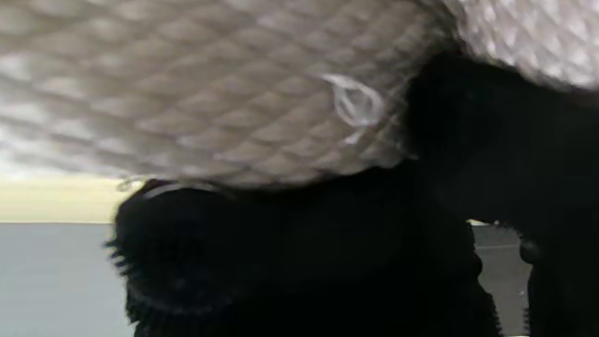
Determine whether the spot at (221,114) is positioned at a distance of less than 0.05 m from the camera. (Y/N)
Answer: N.
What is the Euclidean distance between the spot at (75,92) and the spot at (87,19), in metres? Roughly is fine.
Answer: Approximately 0.01 m.
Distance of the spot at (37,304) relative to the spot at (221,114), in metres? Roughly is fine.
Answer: Approximately 0.49 m.
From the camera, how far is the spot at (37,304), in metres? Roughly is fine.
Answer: Approximately 0.50 m.
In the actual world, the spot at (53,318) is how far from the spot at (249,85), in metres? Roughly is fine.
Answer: Approximately 0.49 m.
